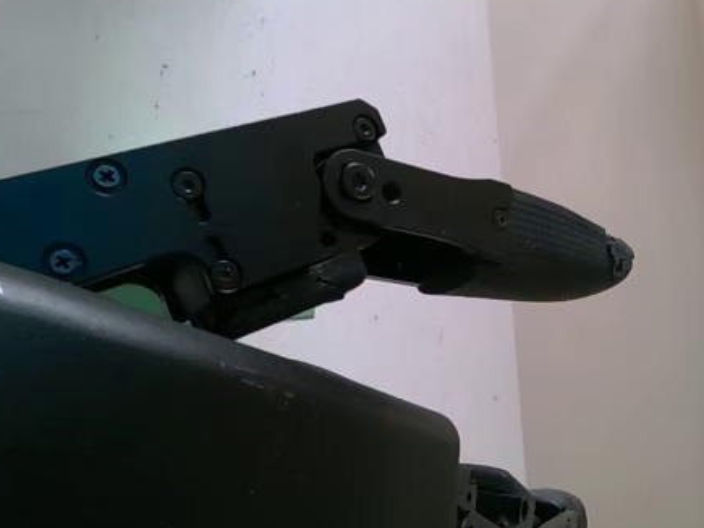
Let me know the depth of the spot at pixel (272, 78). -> 11.9 inches
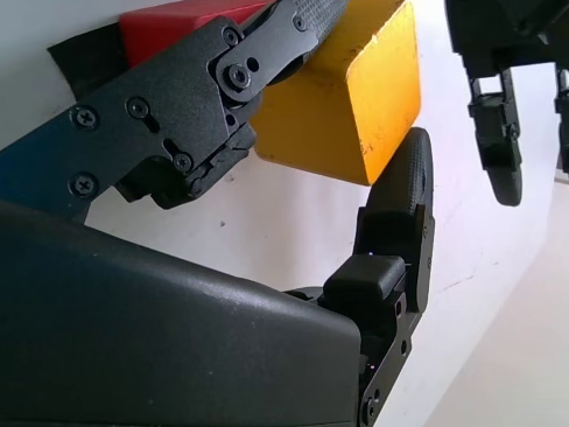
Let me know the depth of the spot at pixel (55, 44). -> 6.5 inches
